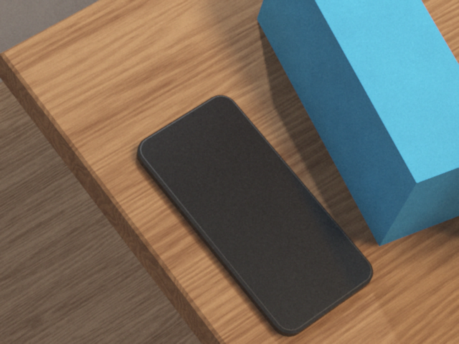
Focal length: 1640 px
1. Is the camera more than 2 m away from the phone located at (x=254, y=215)?
No
2. The surface at (x=401, y=308) is how far from the camera, in m?
0.971 m
3. distance the phone located at (x=254, y=215) and the surface at (x=338, y=268)
Give it in m.
0.059 m
4. Measured from the camera, is the surface at (x=22, y=216) farther than the surface at (x=338, y=268)?
Yes
5. Figure out whether the surface at (x=131, y=328) or the surface at (x=399, y=152) is nearer the camera.
The surface at (x=399, y=152)
